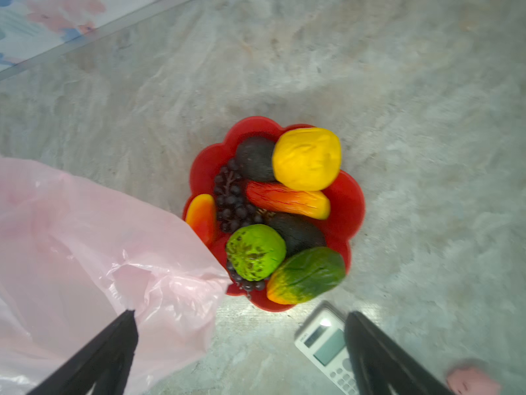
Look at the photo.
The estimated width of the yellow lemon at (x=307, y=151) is 0.079 metres.
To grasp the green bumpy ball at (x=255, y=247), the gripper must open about 0.068 metres.
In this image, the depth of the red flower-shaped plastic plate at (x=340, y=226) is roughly 0.297 metres.
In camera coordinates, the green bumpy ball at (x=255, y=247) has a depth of 0.253 metres.
